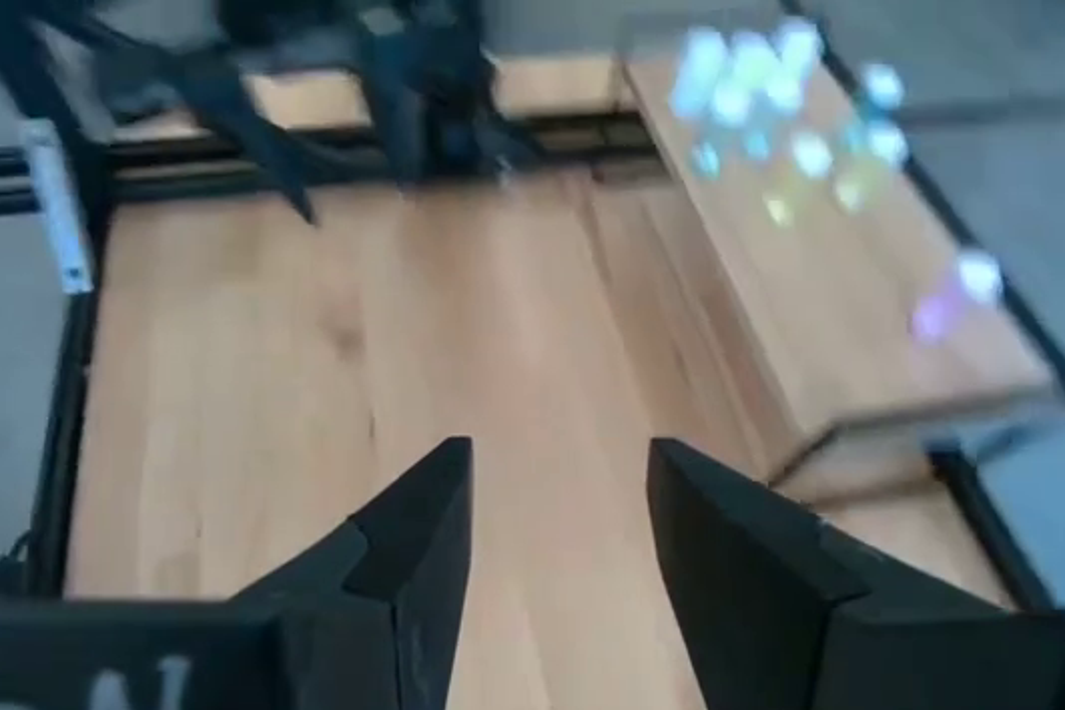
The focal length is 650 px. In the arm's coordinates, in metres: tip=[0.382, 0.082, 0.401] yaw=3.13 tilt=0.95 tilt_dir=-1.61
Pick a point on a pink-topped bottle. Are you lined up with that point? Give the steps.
Pink-topped bottle: at (969, 289)
Spot straight below the gripper: (479, 706)
Error right in the picture ≈ 0.310 m
Error up in the picture ≈ 0.225 m
Picture right, in the arm's axes = (cos(yaw), sin(yaw)) = (cos(3.13), sin(3.13)) = (-1.000, 0.012)
Picture up, in the arm's axes = (-sin(yaw), cos(yaw)) = (-0.012, -1.000)
Move = error right × picture right + error up × picture up = 0.310 × (-1.000, 0.012) + 0.225 × (-0.012, -1.000) = (-0.313, -0.221) m
Goal = tip + move = (0.382, 0.082) + (-0.313, -0.221) = (0.069, -0.139) m
Distance to move = √((-0.313)² + (-0.221)²) = 0.383 m
Lined up (within 0.02 m)? 0.383 ≥ 0.02, so no
